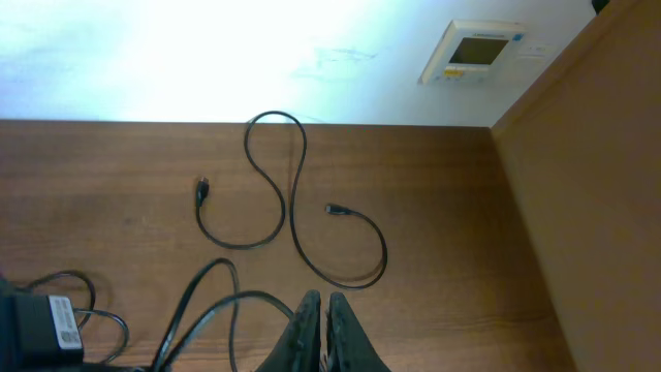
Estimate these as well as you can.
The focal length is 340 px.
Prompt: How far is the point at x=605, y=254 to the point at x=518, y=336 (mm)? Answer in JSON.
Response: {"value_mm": 191}

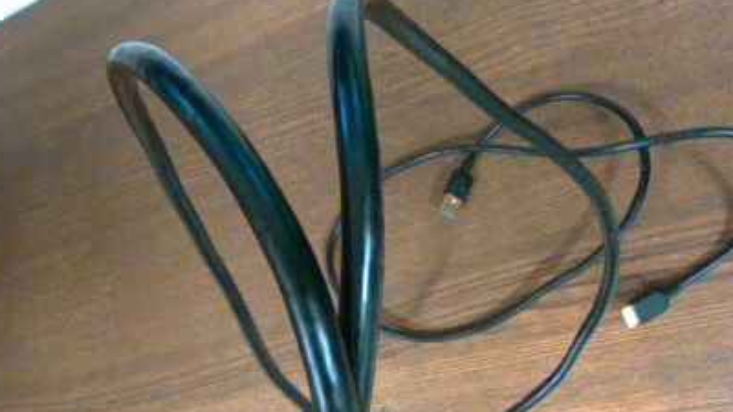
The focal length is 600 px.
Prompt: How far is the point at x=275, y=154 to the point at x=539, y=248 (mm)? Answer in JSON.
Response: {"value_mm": 212}

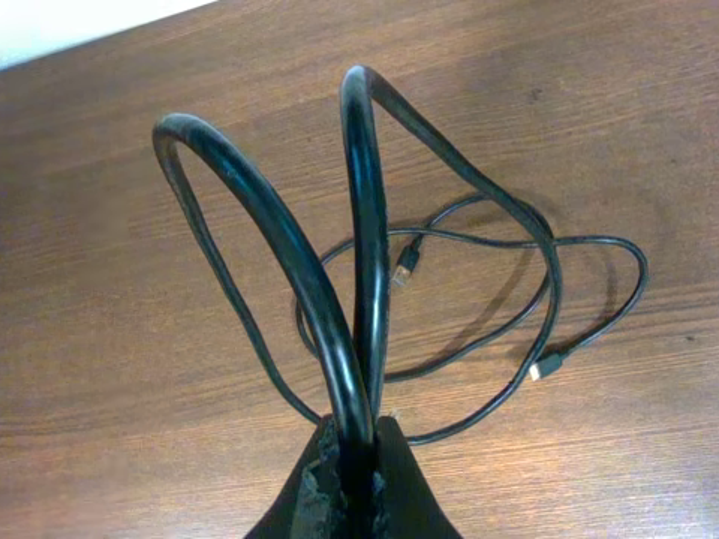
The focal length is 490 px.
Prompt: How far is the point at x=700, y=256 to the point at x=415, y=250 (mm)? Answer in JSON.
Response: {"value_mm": 220}

